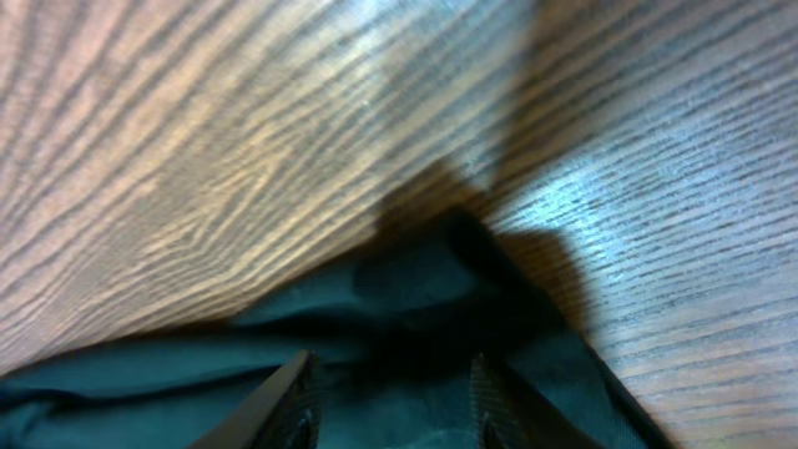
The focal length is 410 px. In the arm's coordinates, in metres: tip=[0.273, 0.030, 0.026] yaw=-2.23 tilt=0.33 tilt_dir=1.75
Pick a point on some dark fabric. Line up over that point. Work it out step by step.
Dark fabric: at (417, 304)
Going straight down, the gripper lands at: (417, 286)
Gap right in the image: about 0.000 m
Gap up in the image: about -0.009 m
Image right, in the arm's axes = (cos(yaw), sin(yaw)) = (cos(-2.23), sin(-2.23)) = (-0.612, -0.790)
Image up, in the arm's axes = (-sin(yaw), cos(yaw)) = (0.790, -0.612)
Move = gap right * image right + gap up * image up = 0.000 * (-0.612, -0.790) + (-0.009) * (0.790, -0.612) = (-0.007, 0.006) m
New position = tip + move = (0.273, 0.030) + (-0.007, 0.006) = (0.266, 0.036) m
Length of the move = sqrt((-0.007)^2 + 0.006^2) = 0.009 m
Lined up before moving (within 0.02 m)? 0.009 < 0.02, so yes
